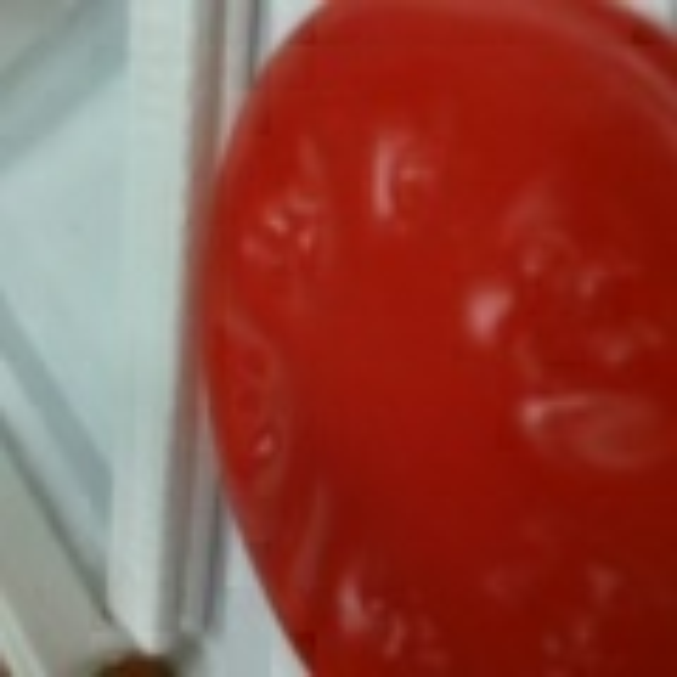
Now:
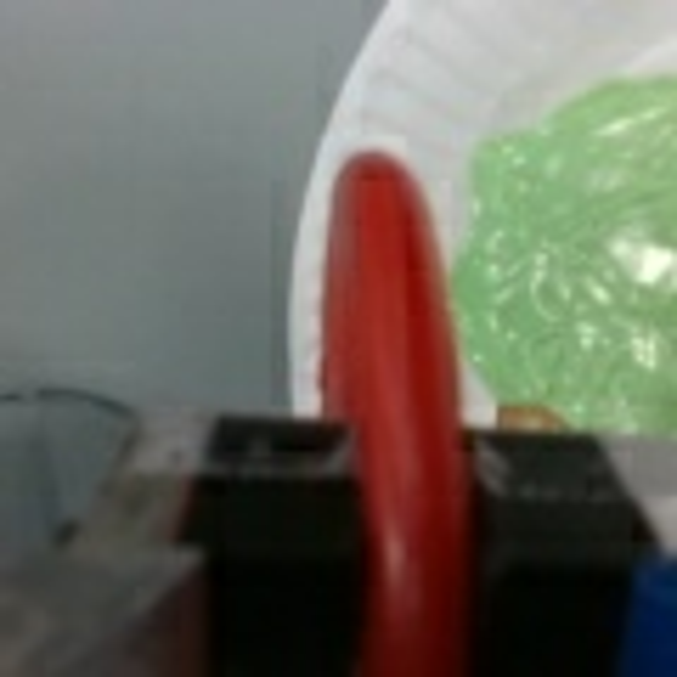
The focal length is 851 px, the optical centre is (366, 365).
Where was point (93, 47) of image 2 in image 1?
out of view
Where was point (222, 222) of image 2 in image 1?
out of view
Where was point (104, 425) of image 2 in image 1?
out of view
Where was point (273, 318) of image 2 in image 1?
out of view
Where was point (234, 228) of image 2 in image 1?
out of view
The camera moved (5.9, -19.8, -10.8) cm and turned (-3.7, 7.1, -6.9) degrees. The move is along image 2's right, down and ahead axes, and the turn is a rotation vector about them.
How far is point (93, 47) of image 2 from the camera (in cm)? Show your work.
In image 1: out of view, so can't triangulate
Depth ~ 25.7 cm
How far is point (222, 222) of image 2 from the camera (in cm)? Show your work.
In image 1: out of view, so can't triangulate
Depth ~ 24.6 cm
